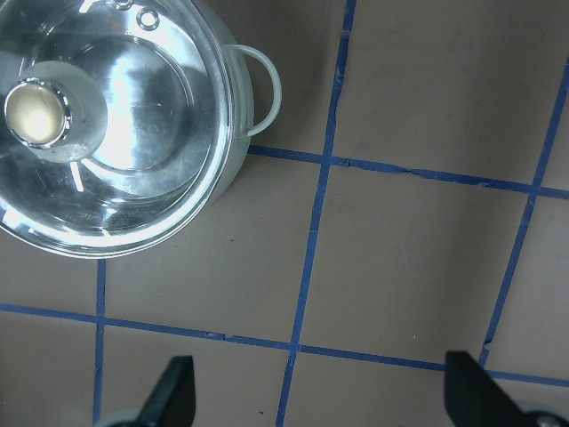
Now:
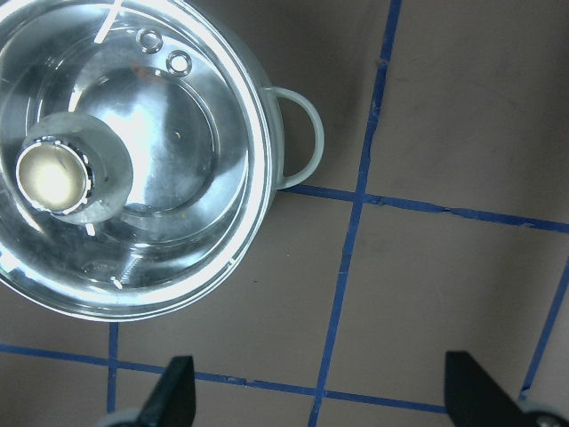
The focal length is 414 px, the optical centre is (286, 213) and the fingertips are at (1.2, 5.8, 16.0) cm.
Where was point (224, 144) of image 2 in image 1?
[198, 104]
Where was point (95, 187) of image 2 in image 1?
[73, 125]
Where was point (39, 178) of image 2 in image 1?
[24, 115]
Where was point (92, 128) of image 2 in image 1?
[72, 75]
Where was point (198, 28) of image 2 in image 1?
out of view
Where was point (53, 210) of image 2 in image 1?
[36, 144]
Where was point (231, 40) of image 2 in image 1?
[198, 4]
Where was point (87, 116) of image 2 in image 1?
[69, 66]
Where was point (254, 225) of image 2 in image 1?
[219, 169]
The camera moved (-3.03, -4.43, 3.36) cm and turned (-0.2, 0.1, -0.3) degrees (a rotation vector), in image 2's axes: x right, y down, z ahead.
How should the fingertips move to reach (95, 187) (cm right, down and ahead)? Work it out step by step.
Same point in image 1: (73, 125)
Lens distortion: small
Without the rotation = (73, 125) rotated by (0.2, -0.1, 0.3) degrees = (72, 122)
Shift in y = 122 − 187 = -65 px
Pixels from centre = 122 − 213 = -91 px
Depth = (focal length × move down − pixels from centre × move ahead) / shift = (414 × (-4.43) − (-91) × 3.36) / (-65) = (-1834.02 − (-305.76)) / (-65) = -1528.26 / (-65) = 23.5 cm
Right of the camera = (x − centre x) × depth / focal length = (95 − 286) × 23.5 / 414 = -10.8 cm
Down from the camera = (y − centre y) × depth / focal length = (187 − 213) × 23.5 / 414 = -1.5 cm
From the fingertips = (right, down, depth) − fingertips = (-10.8, -1.5, 23.5) − (1.2, 5.8, 16.0) = (-12.0, -7.3, 7.5) cm
Between the fingers? no
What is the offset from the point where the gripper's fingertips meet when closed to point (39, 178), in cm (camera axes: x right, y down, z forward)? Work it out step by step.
Same point in image 1: (24, 115)
Lens distortion: small
Without the rotation = (24, 115) rotated by (0.2, -0.1, 0.3) degrees = (23, 112)
Shift in y = 112 − 178 = -66 px
Pixels from centre = 112 − 213 = -101 px
Depth = (focal length × move down − pixels from centre × move ahead) / shift = (414 × (-4.43) − (-101) × 3.36) / (-66) = (-1834.02 − (-339.36)) / (-66) = -1494.66 / (-66) = 22.6 cm
Right of the camera = (x − centre x) × depth / focal length = (39 − 286) × 22.6 / 414 = -13.5 cm
Down from the camera = (y − centre y) × depth / focal length = (178 − 213) × 22.6 / 414 = -1.9 cm
From the fingertips = (right, down, depth) − fingertips = (-13.5, -1.9, 22.6) − (1.2, 5.8, 16.0) = (-14.7, -7.7, 6.6) cm
Between the fingers? no
